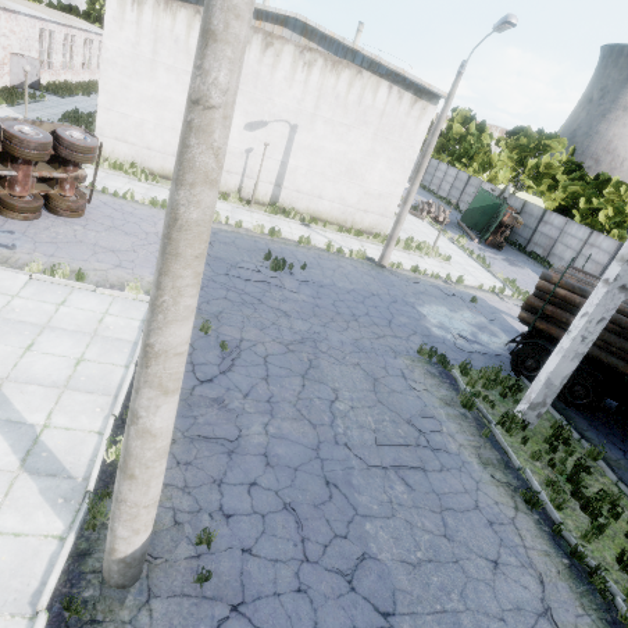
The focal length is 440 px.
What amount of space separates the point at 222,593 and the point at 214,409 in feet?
12.3

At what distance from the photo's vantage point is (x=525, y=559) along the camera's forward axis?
809 cm

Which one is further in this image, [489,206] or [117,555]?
[489,206]

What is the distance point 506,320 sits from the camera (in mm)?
20359

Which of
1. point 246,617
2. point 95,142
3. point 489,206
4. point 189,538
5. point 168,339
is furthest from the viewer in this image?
point 489,206

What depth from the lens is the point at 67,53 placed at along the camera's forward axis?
4291 cm

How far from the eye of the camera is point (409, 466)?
30.5ft

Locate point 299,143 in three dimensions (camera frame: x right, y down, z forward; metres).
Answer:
(-0.80, -8.94, 23.69)

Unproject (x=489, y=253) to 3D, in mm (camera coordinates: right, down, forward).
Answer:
(12959, -4416, 33387)

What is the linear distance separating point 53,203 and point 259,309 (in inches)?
316

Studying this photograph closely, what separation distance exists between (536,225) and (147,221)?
110 ft

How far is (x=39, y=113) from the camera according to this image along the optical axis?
92.7 feet

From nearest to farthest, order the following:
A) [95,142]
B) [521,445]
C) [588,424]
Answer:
[521,445]
[588,424]
[95,142]

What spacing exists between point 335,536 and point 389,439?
10.2 feet

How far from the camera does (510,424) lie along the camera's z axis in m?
11.6

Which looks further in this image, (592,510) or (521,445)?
(521,445)

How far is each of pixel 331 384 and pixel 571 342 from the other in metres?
6.01

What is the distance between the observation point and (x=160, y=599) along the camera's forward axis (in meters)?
5.53

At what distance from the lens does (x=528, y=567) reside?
26.1 ft

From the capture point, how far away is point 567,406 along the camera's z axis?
14291 mm

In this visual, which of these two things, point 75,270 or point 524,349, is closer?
point 75,270

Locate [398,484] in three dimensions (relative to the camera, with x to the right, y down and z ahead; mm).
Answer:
(1654, 3384, 8765)

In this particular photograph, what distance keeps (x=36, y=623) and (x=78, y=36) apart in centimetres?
5454
